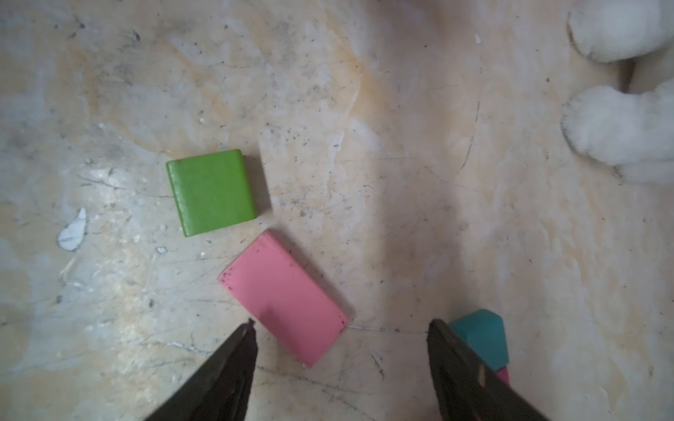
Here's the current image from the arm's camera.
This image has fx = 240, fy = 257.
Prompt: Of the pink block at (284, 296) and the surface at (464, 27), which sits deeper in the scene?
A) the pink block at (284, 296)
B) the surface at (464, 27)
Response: B)

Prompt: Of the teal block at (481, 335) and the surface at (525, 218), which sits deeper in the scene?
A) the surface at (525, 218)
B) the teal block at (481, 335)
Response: A)

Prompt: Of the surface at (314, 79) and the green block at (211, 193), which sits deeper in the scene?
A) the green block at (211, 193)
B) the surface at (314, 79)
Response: B)

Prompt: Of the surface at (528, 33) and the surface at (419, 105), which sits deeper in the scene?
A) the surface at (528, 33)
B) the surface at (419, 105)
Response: A)

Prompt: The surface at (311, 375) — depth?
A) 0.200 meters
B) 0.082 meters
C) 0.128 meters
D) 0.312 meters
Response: C)

